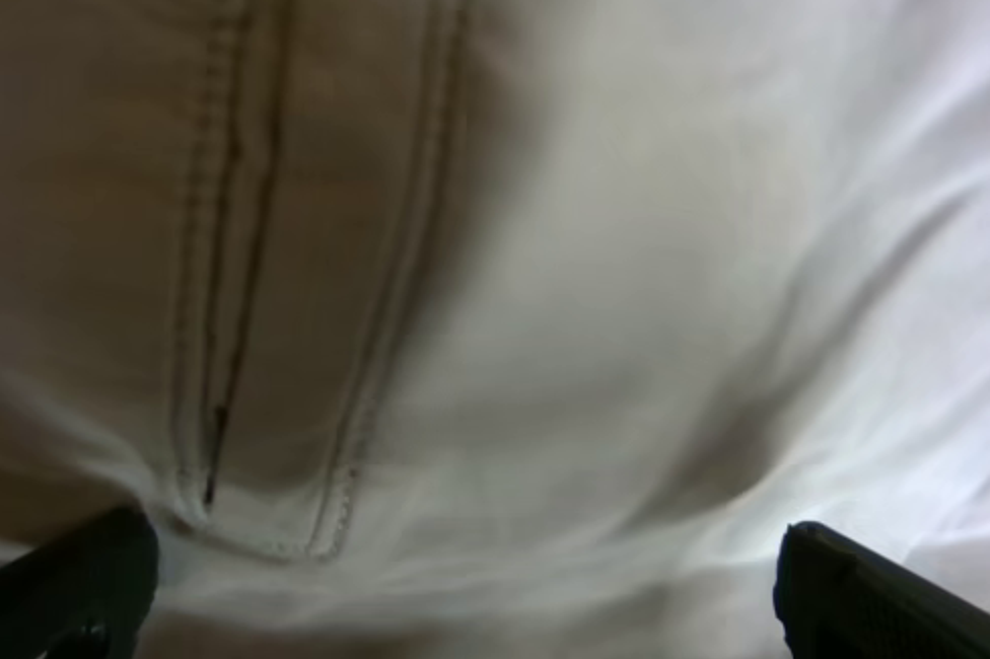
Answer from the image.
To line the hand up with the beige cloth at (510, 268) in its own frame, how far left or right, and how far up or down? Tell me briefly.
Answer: Move 0.007 m to the right and 0.037 m up.
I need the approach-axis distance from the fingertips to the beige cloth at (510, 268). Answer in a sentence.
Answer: The axial distance from the jaws to the beige cloth at (510, 268) is 0.014 m.
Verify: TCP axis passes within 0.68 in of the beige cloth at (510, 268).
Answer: No.
